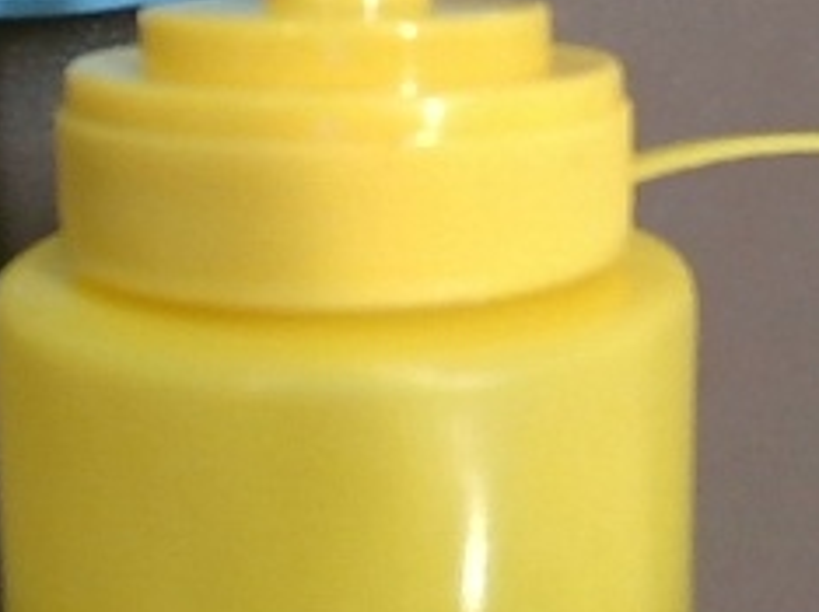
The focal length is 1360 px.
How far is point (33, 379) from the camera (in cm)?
8.5
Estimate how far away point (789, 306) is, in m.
0.232
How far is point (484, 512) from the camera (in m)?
0.081
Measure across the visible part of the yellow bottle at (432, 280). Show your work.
Physical span ≈ 4.7 cm
Opposite edges: (10, 269), (692, 288)
Apparent span = sqrt((692 - 10)^2 + (288 - 269)^2) = 682 px
